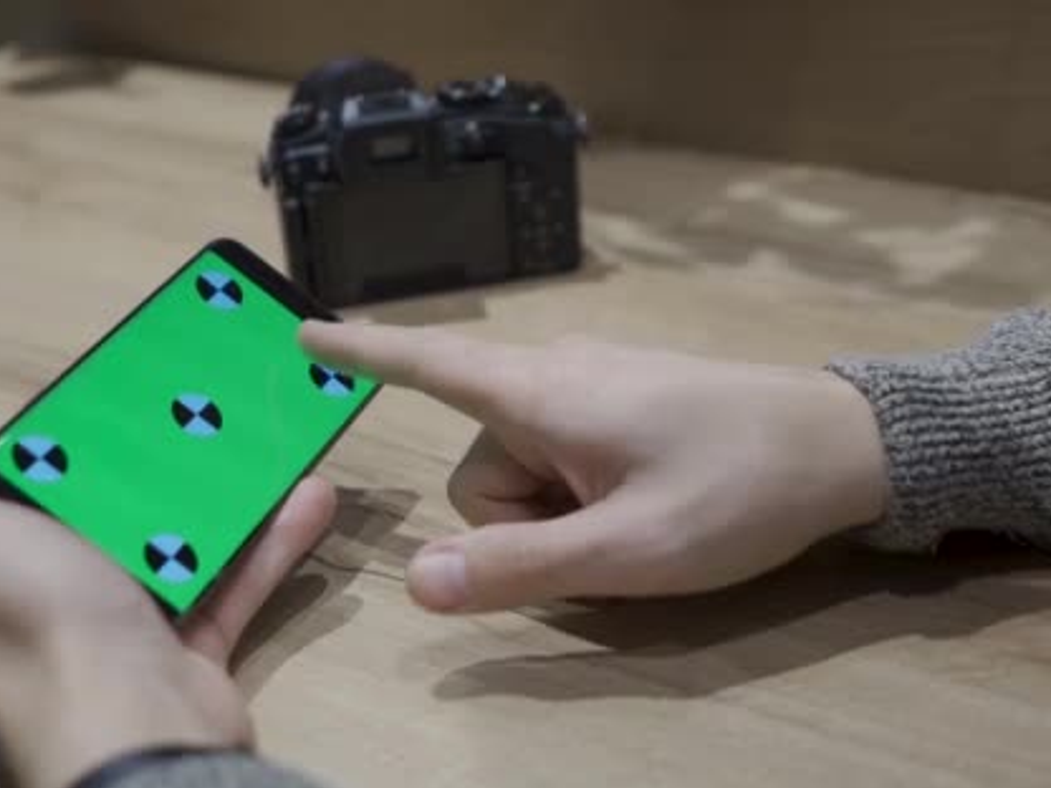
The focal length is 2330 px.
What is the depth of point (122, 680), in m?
0.645
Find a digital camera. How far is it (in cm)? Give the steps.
Position in the image: (423, 183)
Opposite edges: (261, 180), (577, 183)
Span in pixels = sqrt((577 - 261)**2 + (183 - 180)**2) = 316 px
Real span ~ 12.6 cm
Depth = focal length * real span / span in pixels = 2330 * 12.6 / 316 = 92.9 cm
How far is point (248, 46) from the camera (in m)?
1.206
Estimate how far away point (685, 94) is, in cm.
108.7
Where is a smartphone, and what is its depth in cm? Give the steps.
Position in the image: (180, 428)
Opposite edges: (59, 519), (327, 311)
Span in pixels = sqrt((327 - 59)**2 + (519 - 311)**2) = 339 px
Real span ~ 10.8 cm
Depth = focal length * real span / span in pixels = 2330 * 10.8 / 339 = 74.2 cm
